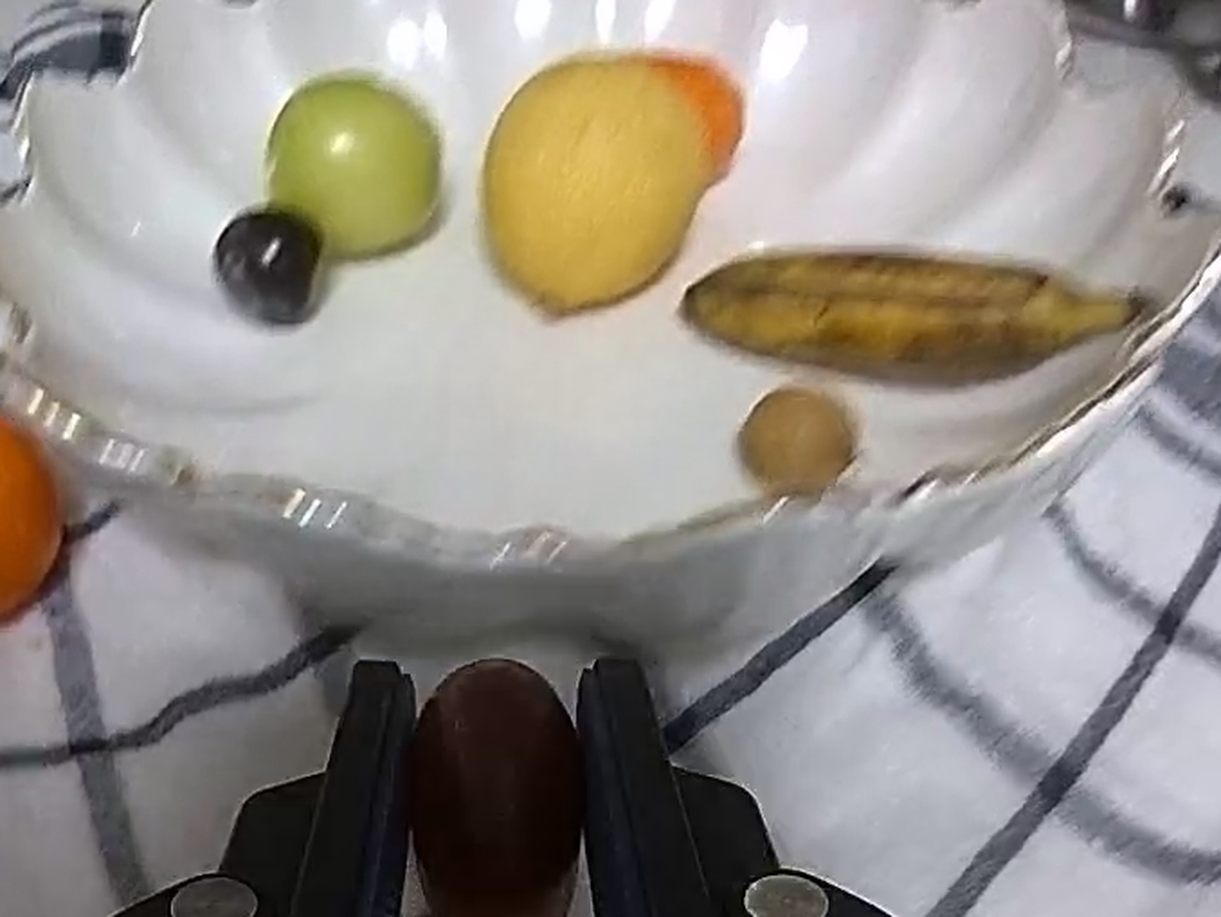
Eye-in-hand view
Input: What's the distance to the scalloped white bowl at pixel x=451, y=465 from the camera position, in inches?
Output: 10 in
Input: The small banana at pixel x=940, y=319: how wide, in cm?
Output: 3 cm
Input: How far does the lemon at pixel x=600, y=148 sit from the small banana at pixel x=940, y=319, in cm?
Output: 9 cm
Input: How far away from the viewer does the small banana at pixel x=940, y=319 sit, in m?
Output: 0.22 m
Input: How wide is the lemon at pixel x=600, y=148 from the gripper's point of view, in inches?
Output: 2 in
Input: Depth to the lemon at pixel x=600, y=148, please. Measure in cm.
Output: 25 cm
